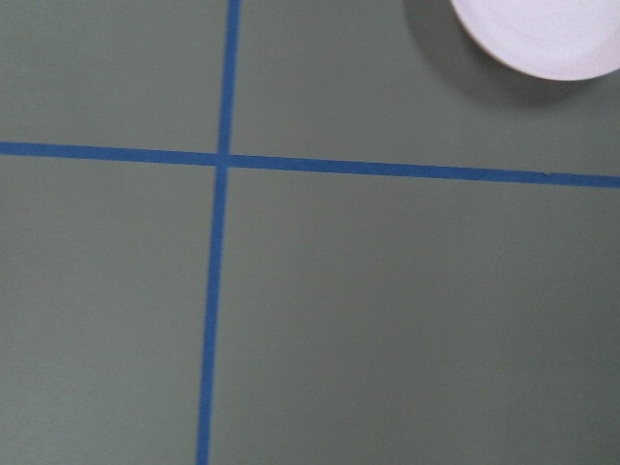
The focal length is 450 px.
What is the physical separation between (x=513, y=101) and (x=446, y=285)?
0.161m

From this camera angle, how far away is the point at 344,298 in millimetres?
366

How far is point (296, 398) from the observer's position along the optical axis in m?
0.365

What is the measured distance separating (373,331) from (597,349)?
192 millimetres

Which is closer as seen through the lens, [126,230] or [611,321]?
[126,230]

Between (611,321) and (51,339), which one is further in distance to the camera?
(611,321)

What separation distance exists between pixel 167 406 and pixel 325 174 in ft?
0.736

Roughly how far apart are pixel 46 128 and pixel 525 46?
38.6 centimetres

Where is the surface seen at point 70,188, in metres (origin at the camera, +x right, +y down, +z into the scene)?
(-0.187, -0.036, 0.351)

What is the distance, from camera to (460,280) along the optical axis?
37.1 centimetres

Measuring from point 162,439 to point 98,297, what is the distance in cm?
12.4

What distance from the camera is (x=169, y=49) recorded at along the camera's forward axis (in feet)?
1.157

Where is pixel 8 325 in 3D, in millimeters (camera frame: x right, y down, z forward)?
(-236, 71, 350)

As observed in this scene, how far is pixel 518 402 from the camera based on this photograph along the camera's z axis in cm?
37.6

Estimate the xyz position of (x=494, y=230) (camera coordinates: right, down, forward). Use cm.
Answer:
(15.2, -0.4, 37.1)

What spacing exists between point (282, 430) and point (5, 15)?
39.2 cm

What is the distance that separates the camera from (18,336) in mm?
351

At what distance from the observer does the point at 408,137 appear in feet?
1.198

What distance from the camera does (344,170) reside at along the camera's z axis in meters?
0.363

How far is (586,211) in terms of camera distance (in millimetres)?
375
